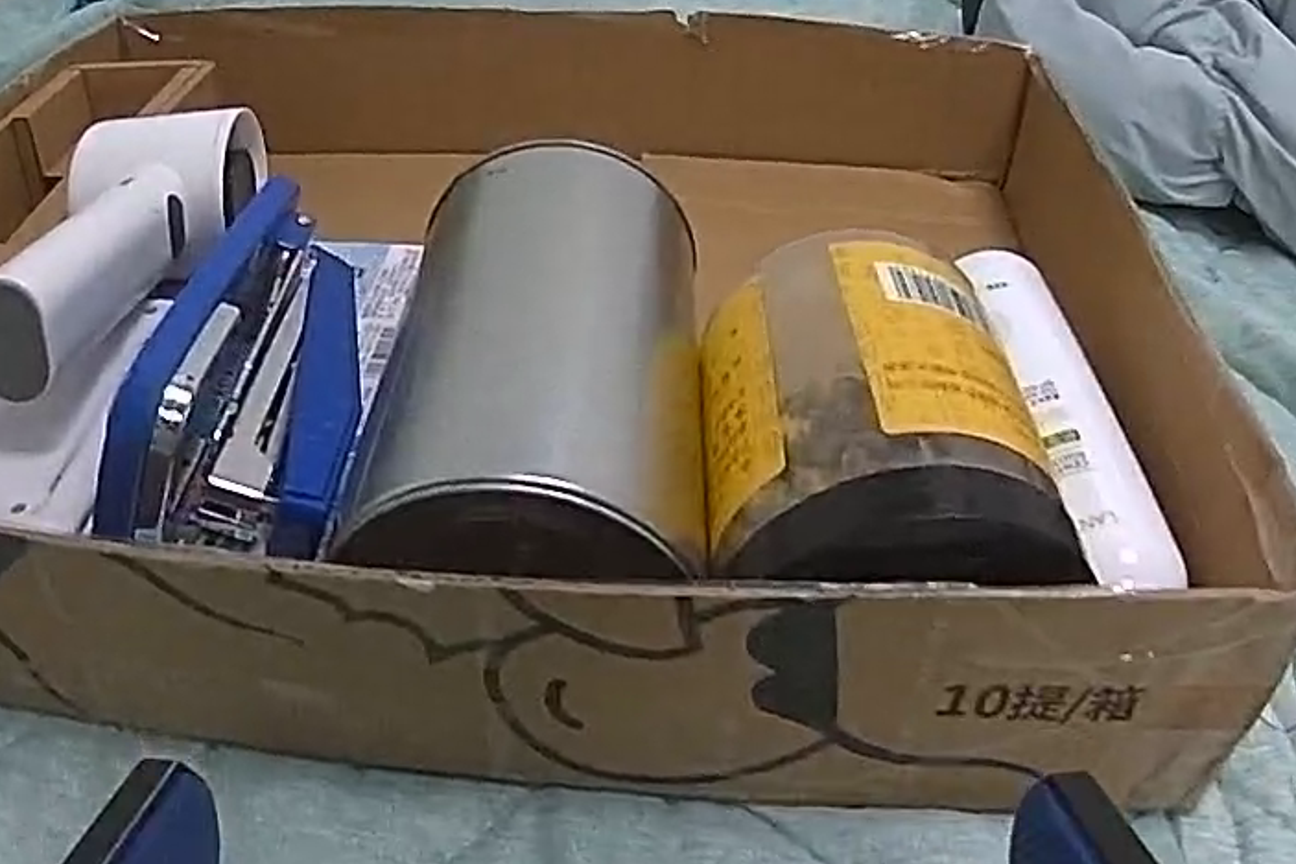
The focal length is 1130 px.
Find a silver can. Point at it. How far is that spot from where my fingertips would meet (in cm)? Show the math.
Where the fingertips would meet: at (622, 769), depth ≈ 12.9 cm
Silver can: at (533, 435), depth ≈ 22.9 cm
Forward = object depth - fingertip depth = 22.9 - 12.9 = 10.0 cm
Right of the fingertips ≈ -1.7 cm
Down from the fingertips ≈ -4.1 cm
Distance = √(forward² + right² + down²) = √(10.0² + (-1.7)² + (-4.1)²) = 10.9 cm
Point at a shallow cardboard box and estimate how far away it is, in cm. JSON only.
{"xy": [780, 128], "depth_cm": 50.7}
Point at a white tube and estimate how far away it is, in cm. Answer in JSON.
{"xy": [104, 260], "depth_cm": 27.5}
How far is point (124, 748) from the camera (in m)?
0.260
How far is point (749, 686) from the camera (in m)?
0.228
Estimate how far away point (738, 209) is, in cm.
47.8
